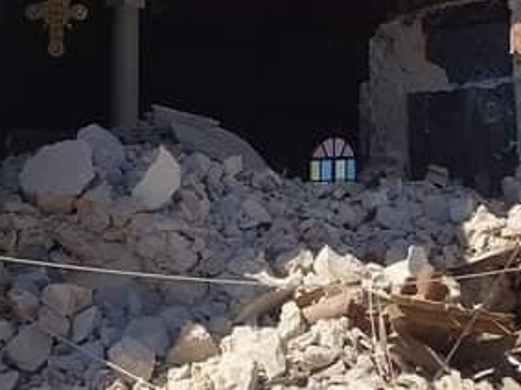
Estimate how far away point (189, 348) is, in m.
8.469
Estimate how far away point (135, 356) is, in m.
8.281
